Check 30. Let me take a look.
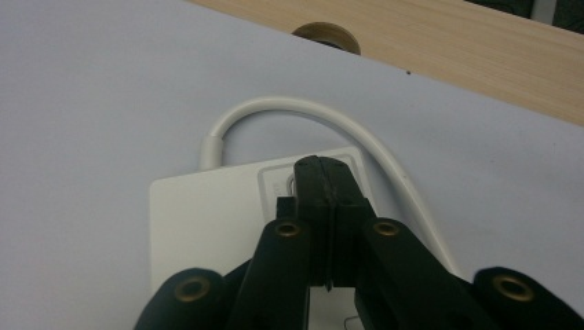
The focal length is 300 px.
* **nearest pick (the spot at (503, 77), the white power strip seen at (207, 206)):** the white power strip seen at (207, 206)
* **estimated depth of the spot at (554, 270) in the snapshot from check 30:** 129 mm
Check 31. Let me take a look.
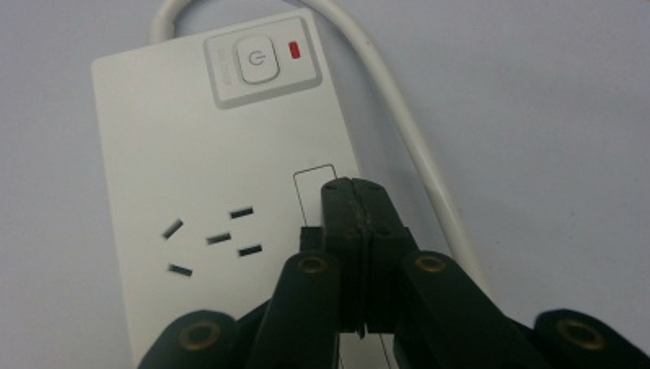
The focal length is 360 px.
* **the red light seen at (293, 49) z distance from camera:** 128 mm
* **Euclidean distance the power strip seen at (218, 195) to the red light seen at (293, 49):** 58 mm
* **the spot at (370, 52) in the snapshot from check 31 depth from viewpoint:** 143 mm
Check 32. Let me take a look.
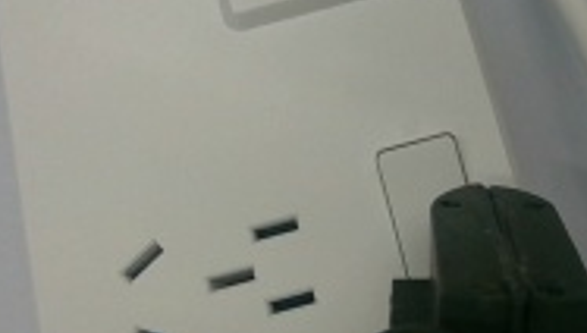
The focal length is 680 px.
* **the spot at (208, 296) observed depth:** 118 mm
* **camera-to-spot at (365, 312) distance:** 112 mm
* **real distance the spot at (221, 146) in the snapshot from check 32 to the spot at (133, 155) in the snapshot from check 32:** 16 mm
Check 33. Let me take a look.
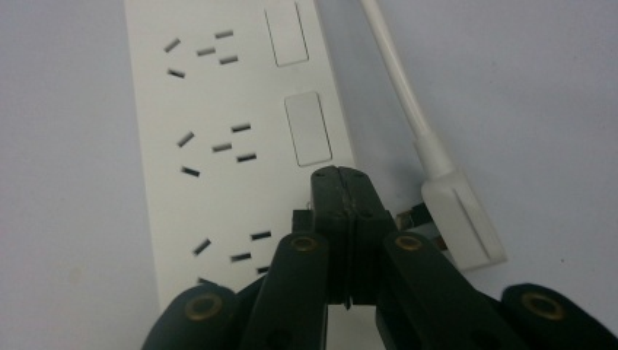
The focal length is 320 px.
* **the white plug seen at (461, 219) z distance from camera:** 106 mm
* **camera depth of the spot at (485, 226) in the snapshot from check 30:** 136 mm
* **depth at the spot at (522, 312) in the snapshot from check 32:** 72 mm
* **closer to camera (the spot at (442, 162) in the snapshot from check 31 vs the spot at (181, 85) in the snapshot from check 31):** the spot at (181, 85) in the snapshot from check 31
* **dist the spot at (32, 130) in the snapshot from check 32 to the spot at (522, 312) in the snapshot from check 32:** 97 mm
